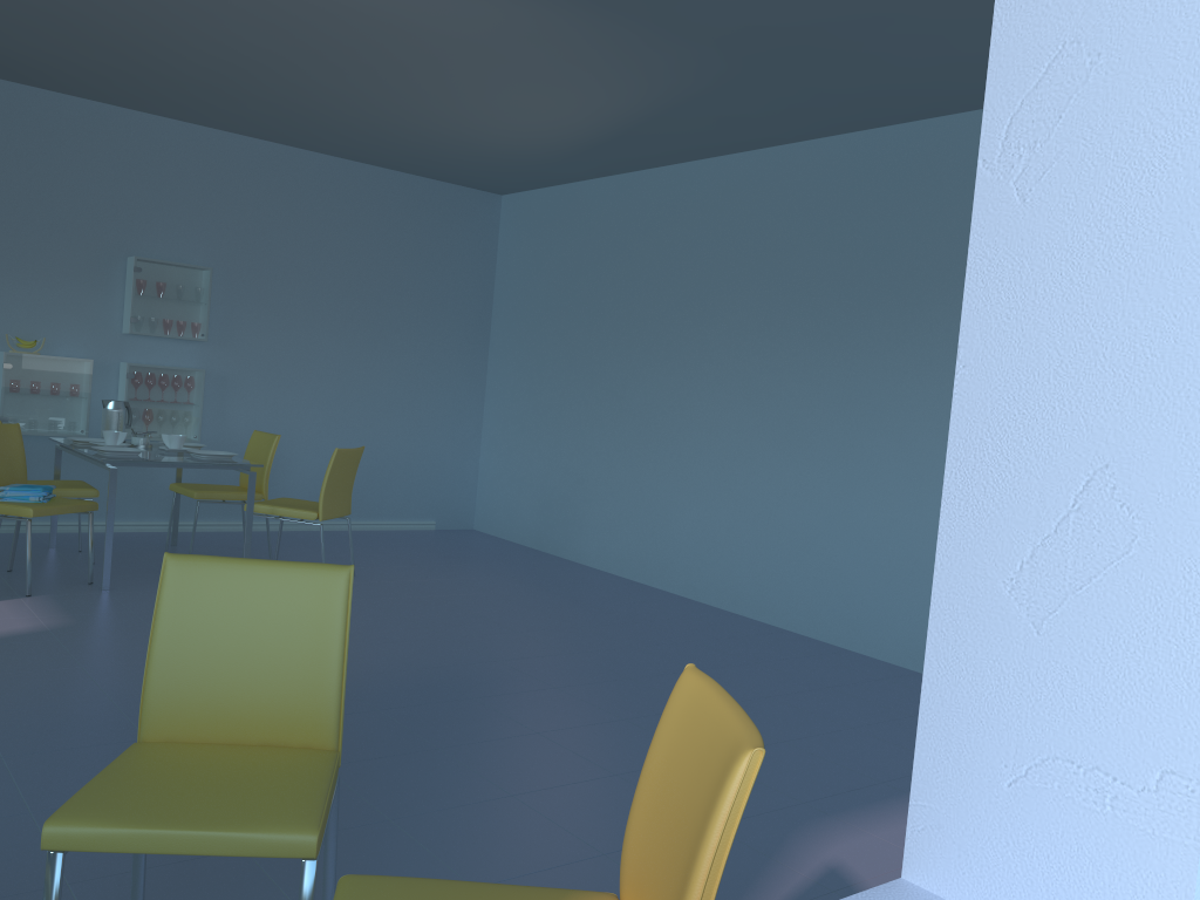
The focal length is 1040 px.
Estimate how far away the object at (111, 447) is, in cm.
524.4
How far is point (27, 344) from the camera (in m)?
5.761
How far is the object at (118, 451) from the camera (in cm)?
498.3
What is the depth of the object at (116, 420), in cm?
563.4
